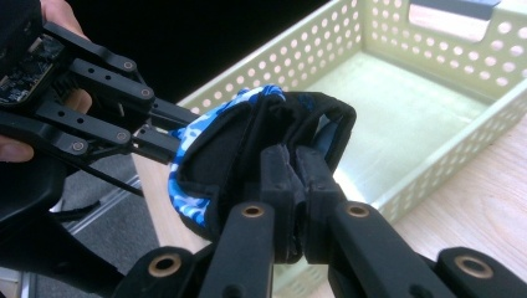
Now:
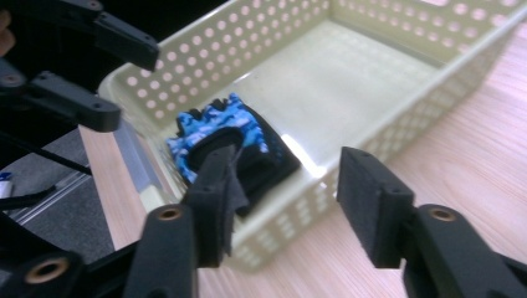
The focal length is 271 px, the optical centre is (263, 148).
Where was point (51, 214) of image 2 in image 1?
[95, 227]
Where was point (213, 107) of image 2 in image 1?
hidden
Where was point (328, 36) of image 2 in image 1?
[362, 68]
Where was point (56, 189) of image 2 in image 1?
[100, 204]
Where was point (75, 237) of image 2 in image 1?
[116, 250]
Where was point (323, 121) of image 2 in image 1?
[360, 152]
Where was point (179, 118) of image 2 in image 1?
hidden
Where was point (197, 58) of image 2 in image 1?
hidden
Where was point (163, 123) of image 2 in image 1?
hidden
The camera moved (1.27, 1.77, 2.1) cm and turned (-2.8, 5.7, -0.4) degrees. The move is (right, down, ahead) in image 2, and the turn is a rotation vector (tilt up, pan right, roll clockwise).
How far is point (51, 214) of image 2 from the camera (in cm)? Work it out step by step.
Match in image 1: (95, 227)
Lens distortion: small
Without the rotation = (95, 227) rotated by (2.8, -5.7, 0.4) degrees = (57, 217)
Parallax in x = 57 - 51 = 6 px, too small to triangulate
Estimated depth ≈ 111.2 cm
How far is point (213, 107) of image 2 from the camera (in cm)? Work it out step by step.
Match in image 1: hidden, so can't triangulate
Estimated depth ≈ 27.4 cm
